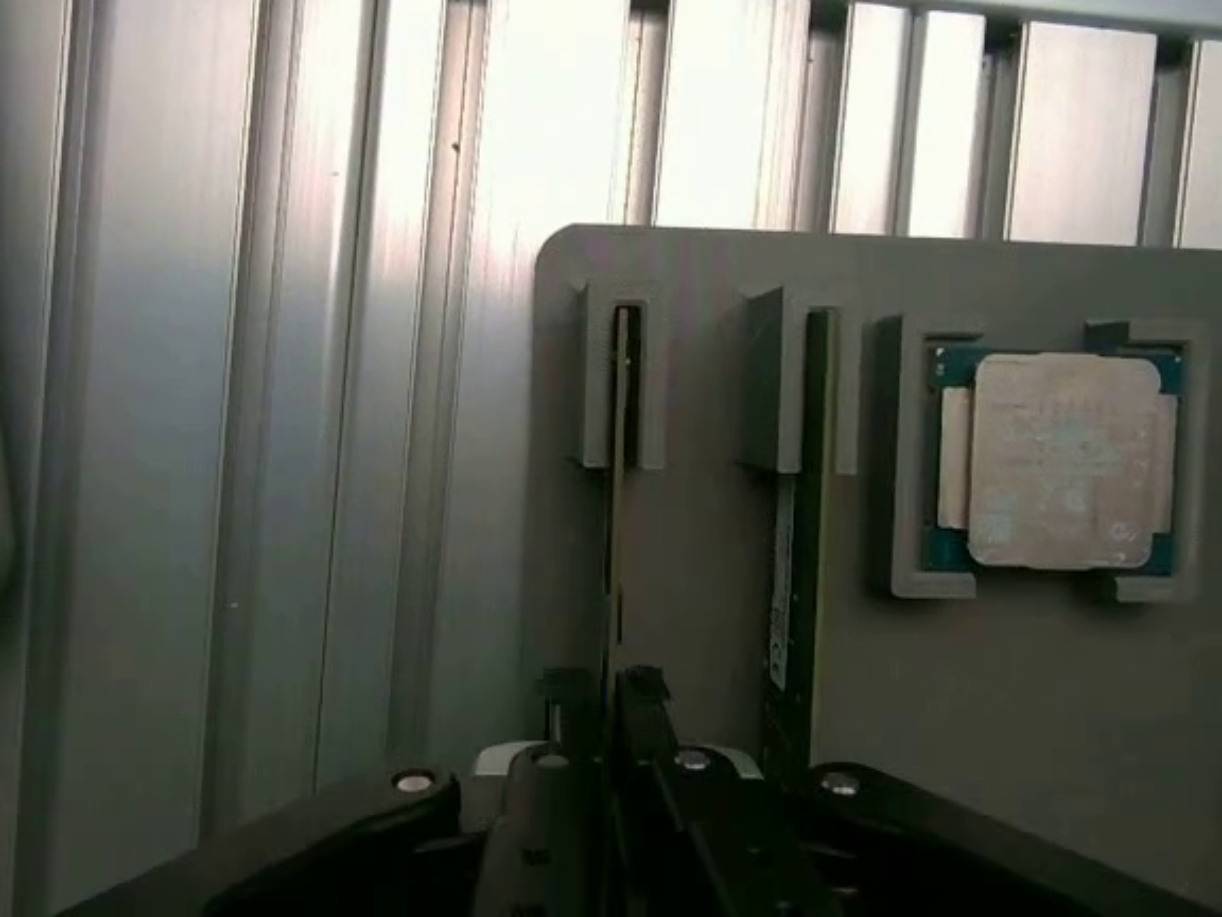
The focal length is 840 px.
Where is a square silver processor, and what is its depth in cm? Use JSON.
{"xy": [1068, 480], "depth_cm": 16.7}
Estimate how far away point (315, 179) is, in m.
0.180
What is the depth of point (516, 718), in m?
0.181
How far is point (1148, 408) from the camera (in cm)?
16.8
